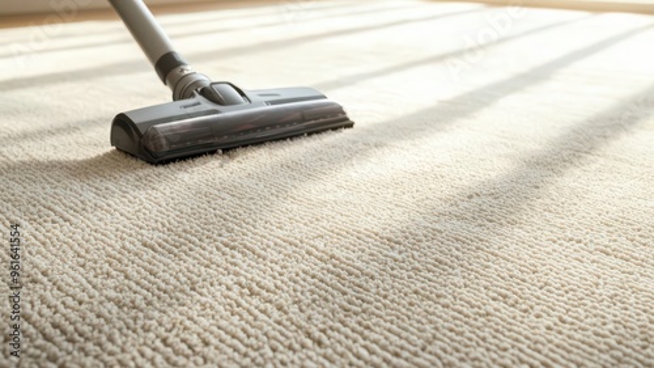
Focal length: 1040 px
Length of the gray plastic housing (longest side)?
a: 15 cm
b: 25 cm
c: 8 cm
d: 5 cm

b: 25 cm

